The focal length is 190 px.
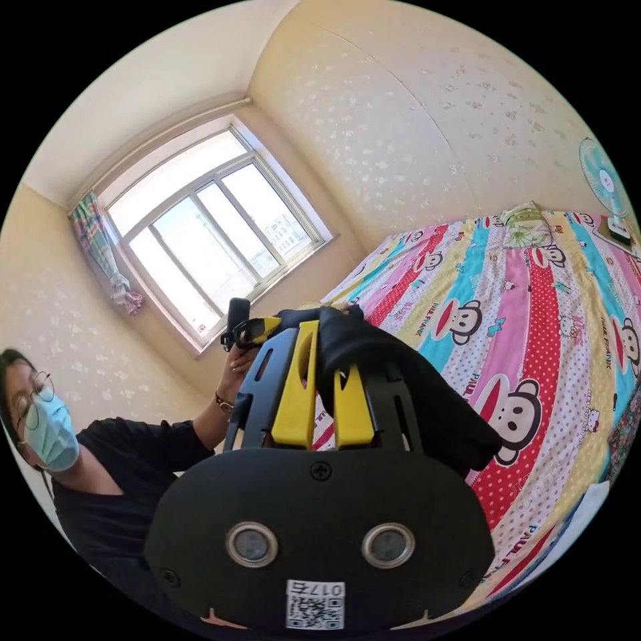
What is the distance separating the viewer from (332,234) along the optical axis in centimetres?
184.7

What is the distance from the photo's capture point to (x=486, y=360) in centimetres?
38.6

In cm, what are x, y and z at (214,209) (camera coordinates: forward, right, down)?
(149.7, -107.7, -119.1)

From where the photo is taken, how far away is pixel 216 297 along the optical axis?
1.648 m

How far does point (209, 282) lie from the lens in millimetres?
1601

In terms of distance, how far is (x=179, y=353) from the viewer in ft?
4.608

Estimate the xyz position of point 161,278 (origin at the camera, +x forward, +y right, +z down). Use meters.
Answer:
(1.363, -1.509, -0.459)

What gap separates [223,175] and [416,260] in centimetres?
205.4

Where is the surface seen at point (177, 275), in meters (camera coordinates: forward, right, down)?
(1.441, -1.354, -0.492)

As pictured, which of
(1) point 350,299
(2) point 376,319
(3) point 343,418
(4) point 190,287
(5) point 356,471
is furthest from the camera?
(4) point 190,287

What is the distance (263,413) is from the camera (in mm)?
65

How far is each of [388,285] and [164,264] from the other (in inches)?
76.28

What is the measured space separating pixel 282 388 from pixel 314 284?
1.808 metres

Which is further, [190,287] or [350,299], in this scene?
[190,287]

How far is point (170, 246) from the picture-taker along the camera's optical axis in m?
1.367

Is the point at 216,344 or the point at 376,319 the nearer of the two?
the point at 376,319

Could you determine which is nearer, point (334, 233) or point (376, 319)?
point (376, 319)

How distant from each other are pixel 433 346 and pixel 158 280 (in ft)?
6.982

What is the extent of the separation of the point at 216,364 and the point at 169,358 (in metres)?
0.453

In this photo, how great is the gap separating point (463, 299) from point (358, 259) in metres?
1.552

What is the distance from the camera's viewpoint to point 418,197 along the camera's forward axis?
1.141 m

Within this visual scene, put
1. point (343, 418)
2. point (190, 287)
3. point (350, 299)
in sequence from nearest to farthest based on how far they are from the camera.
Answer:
point (343, 418) → point (350, 299) → point (190, 287)

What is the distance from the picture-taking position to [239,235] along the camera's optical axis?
5.439ft
